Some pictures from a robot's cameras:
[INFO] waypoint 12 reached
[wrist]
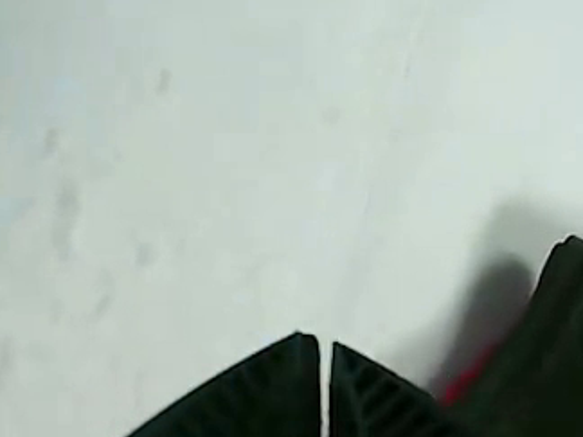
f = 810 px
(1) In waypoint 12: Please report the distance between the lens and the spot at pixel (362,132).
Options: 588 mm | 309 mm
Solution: 309 mm
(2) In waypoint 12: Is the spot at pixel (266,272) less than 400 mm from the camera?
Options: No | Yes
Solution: Yes
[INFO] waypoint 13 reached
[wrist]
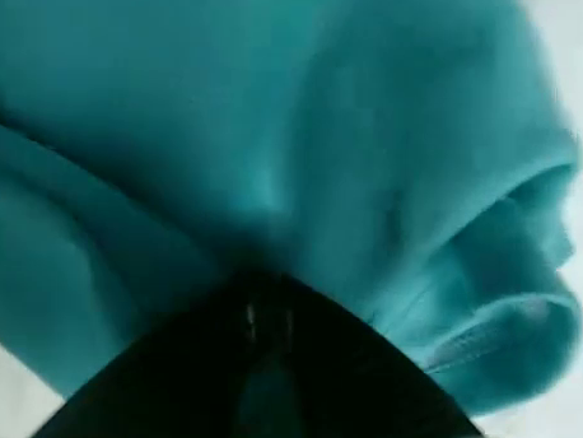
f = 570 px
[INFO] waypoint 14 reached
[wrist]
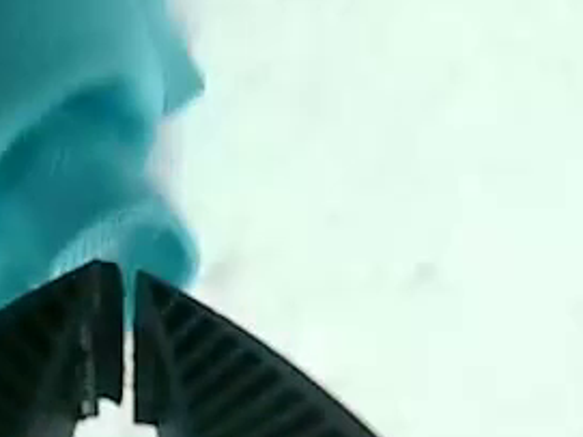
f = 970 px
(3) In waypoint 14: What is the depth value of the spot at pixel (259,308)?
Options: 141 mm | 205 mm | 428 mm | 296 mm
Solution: 205 mm
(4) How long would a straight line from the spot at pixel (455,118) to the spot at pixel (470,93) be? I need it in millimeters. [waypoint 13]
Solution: 6 mm
